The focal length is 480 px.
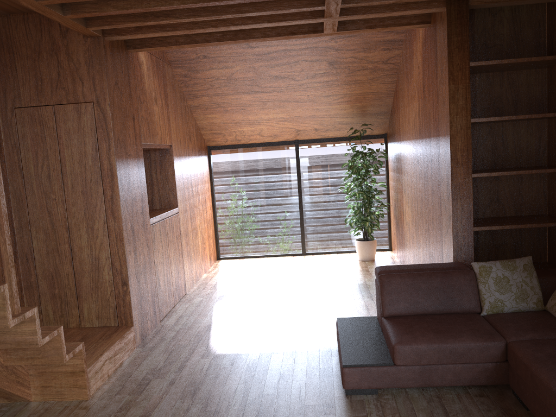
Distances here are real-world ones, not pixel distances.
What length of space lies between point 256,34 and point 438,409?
2.91 m

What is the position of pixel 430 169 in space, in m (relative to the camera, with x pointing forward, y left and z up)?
(3.97, -1.19, 0.34)

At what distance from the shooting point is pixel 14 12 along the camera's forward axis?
337cm

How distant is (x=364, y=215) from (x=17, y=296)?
4298 millimetres

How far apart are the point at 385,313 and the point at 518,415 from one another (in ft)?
3.03

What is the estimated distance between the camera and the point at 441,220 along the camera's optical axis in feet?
12.1

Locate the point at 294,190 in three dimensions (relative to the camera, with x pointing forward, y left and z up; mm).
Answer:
(6477, -109, 282)

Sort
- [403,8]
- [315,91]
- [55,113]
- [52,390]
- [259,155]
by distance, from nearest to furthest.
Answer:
[52,390] < [403,8] < [55,113] < [315,91] < [259,155]

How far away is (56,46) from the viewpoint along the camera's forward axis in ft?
11.2

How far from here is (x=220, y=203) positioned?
21.5 ft

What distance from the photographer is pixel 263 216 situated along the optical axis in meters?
6.55

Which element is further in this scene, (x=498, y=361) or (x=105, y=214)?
(x=105, y=214)

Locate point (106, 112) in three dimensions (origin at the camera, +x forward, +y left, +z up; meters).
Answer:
(3.45, 1.29, 0.71)

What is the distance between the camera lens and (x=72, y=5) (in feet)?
9.40

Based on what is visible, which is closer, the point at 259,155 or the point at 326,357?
the point at 326,357

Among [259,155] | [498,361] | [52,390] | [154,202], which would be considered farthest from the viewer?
[259,155]

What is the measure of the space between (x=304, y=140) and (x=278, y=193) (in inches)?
30.7

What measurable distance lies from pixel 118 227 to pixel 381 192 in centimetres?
335

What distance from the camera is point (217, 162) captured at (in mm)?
6495

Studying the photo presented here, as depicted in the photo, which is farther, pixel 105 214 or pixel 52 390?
pixel 105 214

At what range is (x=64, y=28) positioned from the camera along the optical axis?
134 inches

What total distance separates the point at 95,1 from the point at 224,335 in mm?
2500

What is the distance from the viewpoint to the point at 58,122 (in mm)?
3485
